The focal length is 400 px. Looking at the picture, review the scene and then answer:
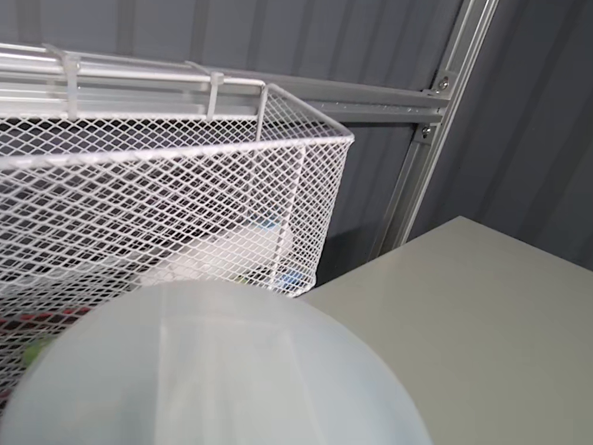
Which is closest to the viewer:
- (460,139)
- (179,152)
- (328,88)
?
(179,152)

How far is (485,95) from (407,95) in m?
0.143

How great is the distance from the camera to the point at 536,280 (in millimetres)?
386

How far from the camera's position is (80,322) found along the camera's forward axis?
0.071 metres

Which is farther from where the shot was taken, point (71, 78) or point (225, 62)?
point (225, 62)

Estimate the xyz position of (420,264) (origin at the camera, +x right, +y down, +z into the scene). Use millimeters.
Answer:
(102, 36, 362)

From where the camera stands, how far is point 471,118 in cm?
60.9

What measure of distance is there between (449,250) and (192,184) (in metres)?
0.303

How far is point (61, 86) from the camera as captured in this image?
7.90 inches

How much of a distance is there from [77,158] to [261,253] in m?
0.129

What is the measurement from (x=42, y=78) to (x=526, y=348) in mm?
328

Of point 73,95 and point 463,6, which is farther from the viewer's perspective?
point 463,6

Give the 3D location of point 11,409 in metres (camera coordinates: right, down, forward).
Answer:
(-0.047, 0.028, 0.056)

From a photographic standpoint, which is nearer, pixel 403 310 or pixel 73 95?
pixel 73 95

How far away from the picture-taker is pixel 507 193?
0.591m

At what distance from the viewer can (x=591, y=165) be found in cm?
53.4

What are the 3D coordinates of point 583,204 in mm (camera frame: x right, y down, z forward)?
(337, -15, 543)

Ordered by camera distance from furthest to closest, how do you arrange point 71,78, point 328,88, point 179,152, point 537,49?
point 537,49, point 328,88, point 71,78, point 179,152

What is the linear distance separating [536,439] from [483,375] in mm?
41

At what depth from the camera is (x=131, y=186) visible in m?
0.140

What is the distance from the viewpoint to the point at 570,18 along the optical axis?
0.532 meters

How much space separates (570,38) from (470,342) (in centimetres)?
42.0

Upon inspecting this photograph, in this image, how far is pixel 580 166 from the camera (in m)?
0.541
